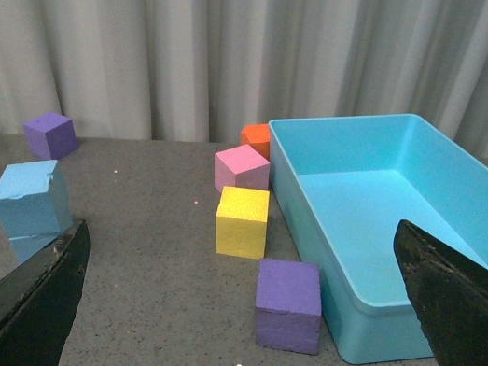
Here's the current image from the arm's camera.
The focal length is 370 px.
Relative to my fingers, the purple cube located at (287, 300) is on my right.
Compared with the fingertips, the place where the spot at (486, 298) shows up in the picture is lower.
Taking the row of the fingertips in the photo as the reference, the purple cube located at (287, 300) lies below it.
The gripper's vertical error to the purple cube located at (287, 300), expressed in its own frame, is 22 cm down.
